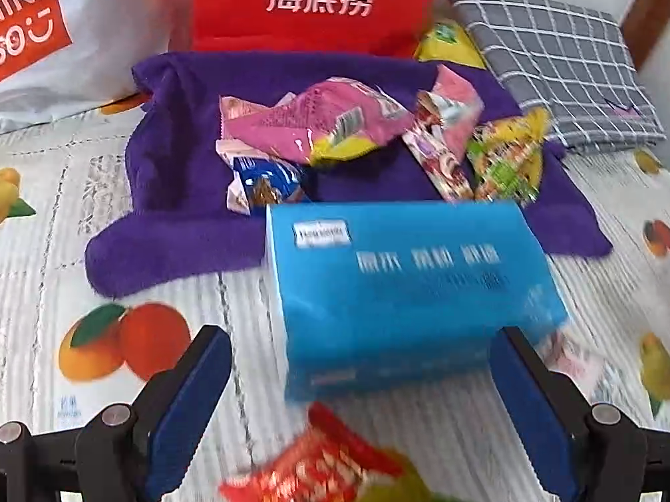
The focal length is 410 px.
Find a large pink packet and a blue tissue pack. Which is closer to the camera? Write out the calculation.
Large pink packet: pixel (340, 118), depth ~ 24.2 cm
Blue tissue pack: pixel (385, 295), depth ~ 18.2 cm
Compare the depths: 18.2 < 24.2
Answer: blue tissue pack
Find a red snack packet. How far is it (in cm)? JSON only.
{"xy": [293, 499], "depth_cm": 14.8}
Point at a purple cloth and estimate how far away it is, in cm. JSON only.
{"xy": [177, 229], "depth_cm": 20.9}
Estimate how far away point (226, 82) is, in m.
0.341
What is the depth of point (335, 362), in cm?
16.7
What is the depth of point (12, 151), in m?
0.255
